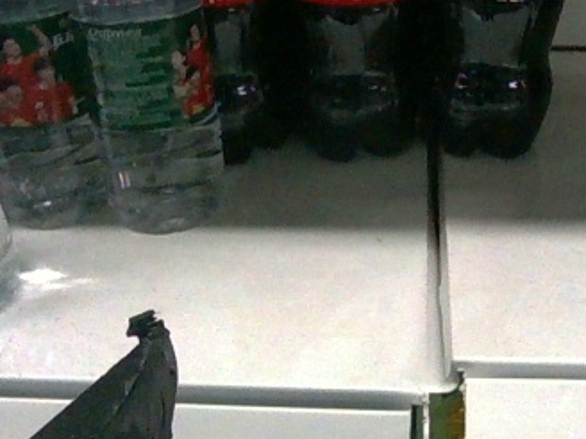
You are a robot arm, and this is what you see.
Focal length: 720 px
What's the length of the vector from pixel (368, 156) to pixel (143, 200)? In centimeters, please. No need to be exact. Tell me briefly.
The distance from pixel (368, 156) to pixel (143, 200) is 15 cm.

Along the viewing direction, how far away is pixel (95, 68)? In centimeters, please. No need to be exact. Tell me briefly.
Relative to the camera, pixel (95, 68) sits at a depth of 35 cm.

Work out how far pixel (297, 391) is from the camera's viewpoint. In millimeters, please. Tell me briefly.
Measured from the camera, pixel (297, 391) is 298 mm away.

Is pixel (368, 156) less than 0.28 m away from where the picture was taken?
Nope

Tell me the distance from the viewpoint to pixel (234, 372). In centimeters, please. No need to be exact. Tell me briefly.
Looking through the camera, pixel (234, 372) is about 31 cm away.

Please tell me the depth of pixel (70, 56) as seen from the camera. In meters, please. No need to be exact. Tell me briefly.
The camera sees pixel (70, 56) at a depth of 0.37 m.

